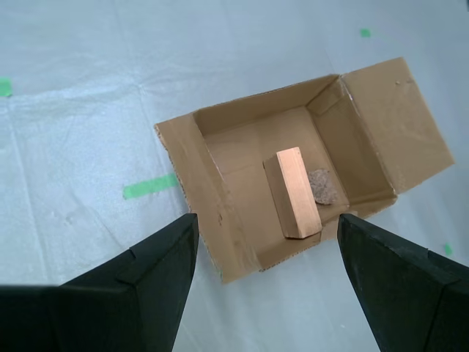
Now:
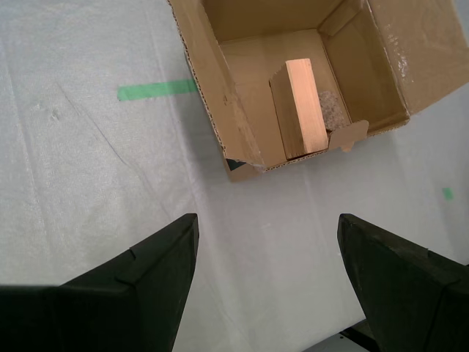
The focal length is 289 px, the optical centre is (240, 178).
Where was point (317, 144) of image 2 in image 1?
[311, 228]
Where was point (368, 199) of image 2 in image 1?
hidden
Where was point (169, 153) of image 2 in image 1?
hidden
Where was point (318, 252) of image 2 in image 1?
[320, 326]
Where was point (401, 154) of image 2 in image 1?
[396, 216]
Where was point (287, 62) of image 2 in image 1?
[278, 153]
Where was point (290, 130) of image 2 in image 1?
[285, 212]
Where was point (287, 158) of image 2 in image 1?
[285, 236]
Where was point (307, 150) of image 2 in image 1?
[302, 235]
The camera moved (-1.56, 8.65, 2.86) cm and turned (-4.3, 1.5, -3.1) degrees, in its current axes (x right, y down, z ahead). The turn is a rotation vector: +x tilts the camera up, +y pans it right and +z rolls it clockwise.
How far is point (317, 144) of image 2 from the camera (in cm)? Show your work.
Same point in image 1: (311, 228)
Lens distortion: small
Corrected for the turn = (311, 228) rotated by (4.3, -1.5, 3.1) degrees = (300, 209)
Disparity in y = 209 - 144 = 65 px
Pixels from centre = 209 - 178 = 31 px
Depth = (focal length · move down - pixels from centre · move ahead) / disparity = (289 · 8.65 - 31 · 2.86) / 65 = (2499.85 - 88.66) / 65 = 2411.19 / 65 = 37.1 cm
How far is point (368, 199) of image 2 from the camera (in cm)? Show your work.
Same point in image 1: hidden, so can't triangulate
Estimated depth ≈ 46.0 cm
